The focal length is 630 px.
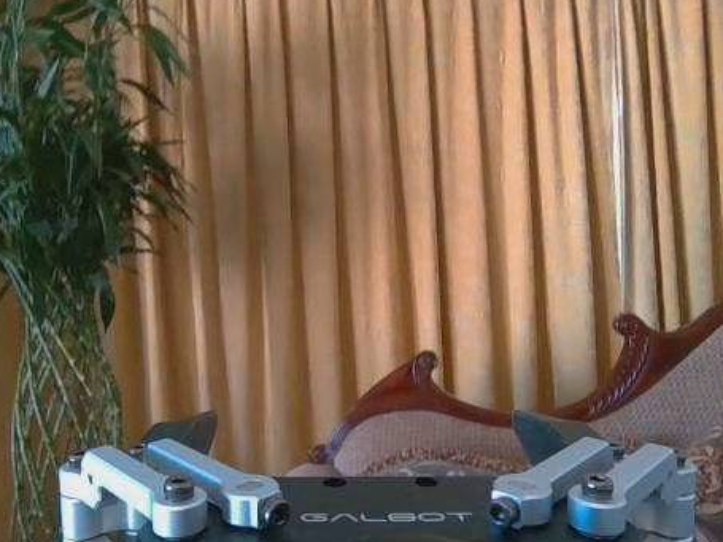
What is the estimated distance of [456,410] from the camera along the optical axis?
176.1cm

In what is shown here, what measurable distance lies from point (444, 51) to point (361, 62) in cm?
30.2

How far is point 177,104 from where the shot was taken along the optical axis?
2.362m

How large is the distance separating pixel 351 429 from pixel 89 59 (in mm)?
1293

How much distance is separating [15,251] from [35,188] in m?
0.198

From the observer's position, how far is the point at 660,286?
2.239m

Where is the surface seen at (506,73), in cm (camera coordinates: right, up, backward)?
(51.6, 70.7, -227.3)

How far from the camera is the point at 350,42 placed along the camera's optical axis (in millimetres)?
2326

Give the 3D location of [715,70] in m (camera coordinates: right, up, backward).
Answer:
(1.239, 0.702, -2.241)

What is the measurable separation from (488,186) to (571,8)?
2.249ft

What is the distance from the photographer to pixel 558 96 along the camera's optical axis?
2245 millimetres

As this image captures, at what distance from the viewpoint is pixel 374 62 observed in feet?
7.600

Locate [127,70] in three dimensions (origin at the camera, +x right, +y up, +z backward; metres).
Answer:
(-0.903, 0.774, -2.383)

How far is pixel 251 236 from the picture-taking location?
7.761 ft

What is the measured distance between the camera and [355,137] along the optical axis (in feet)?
7.640

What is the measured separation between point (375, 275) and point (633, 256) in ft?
2.964

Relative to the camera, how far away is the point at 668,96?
224.9 centimetres

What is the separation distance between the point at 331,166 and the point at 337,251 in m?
0.321
